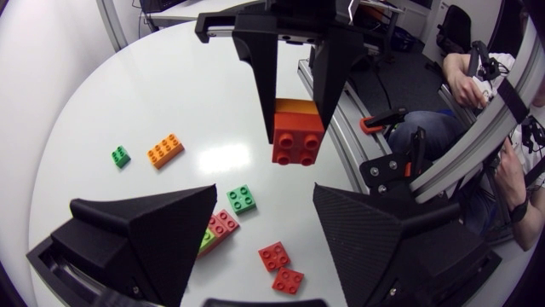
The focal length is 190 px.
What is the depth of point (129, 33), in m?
0.978
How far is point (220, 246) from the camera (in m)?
0.232
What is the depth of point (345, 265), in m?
0.068
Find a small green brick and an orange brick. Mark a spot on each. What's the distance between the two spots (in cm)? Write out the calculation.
Small green brick: at (241, 199), depth ≈ 25.3 cm
Orange brick: at (169, 147), depth ≈ 30.0 cm
Gap in the image plane ≈ 14.6 cm
Depth gap = 30.0 − 25.3 = 4.7 cm
Straight-line distance = √(gap in the image plane² + depth gap²) = √(14.6² + 4.7²) = 15.3 cm
